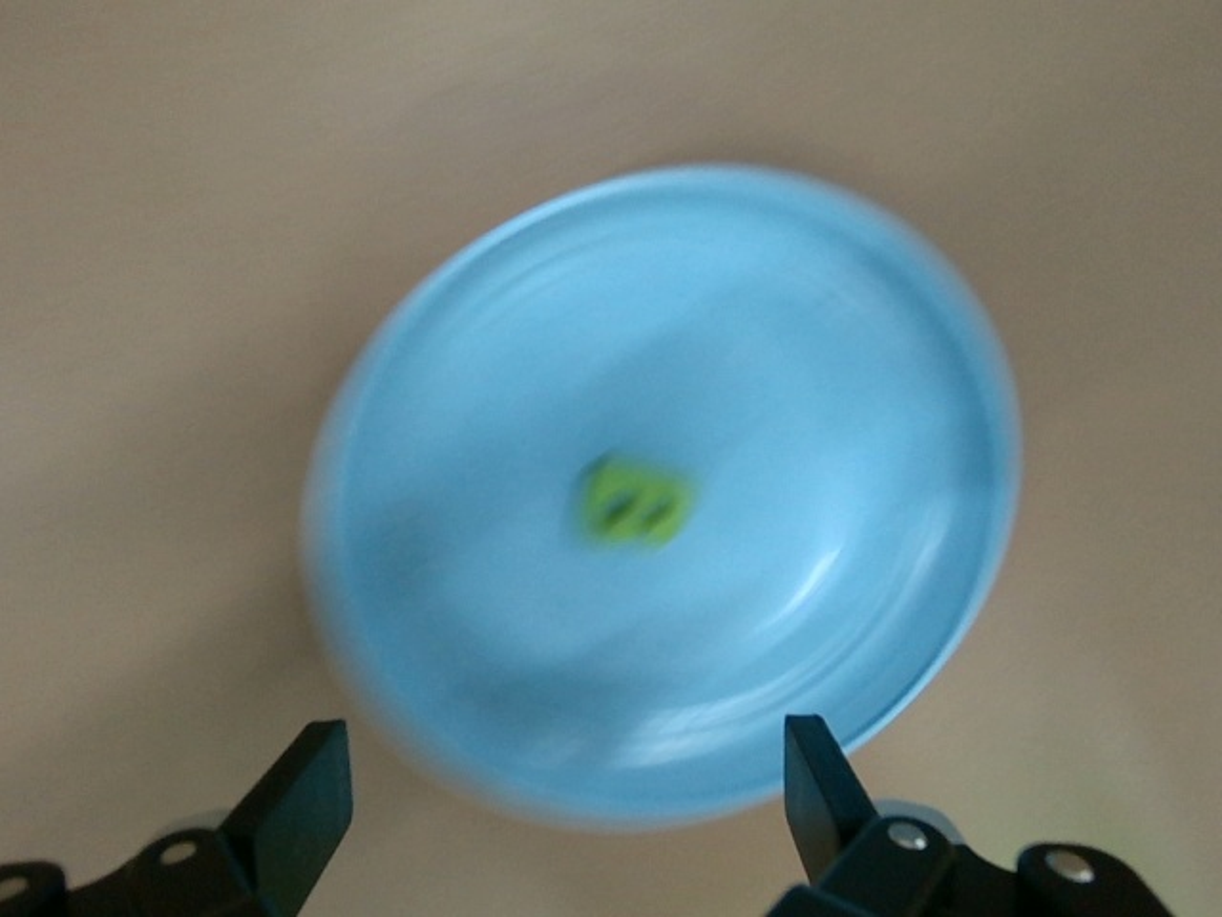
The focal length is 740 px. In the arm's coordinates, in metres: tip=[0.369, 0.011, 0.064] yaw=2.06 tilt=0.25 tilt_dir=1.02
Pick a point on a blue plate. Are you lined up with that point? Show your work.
Blue plate: pixel (736, 335)
Going straight down, the gripper lands at: (548, 580)
Error right in the image ≈ 0.058 m
Error up in the image ≈ 0.075 m
Image right, in the arm's axes = (cos(yaw), sin(yaw)) = (cos(2.06), sin(2.06)) = (-0.470, 0.883)
Image up, in the arm's axes = (-sin(yaw), cos(yaw)) = (-0.883, -0.470)
Move = error right × image right + error up × image up = 0.058 × (-0.470, 0.883) + 0.075 × (-0.883, -0.470) = (-0.093, 0.016) m
New position = tip + move = (0.369, 0.011) + (-0.093, 0.016) = (0.276, 0.027) m
Length of the move = √((-0.093)² + 0.016²) = 0.094 m
Lined up (within 0.02 m)? 0.094 ≥ 0.02, so no
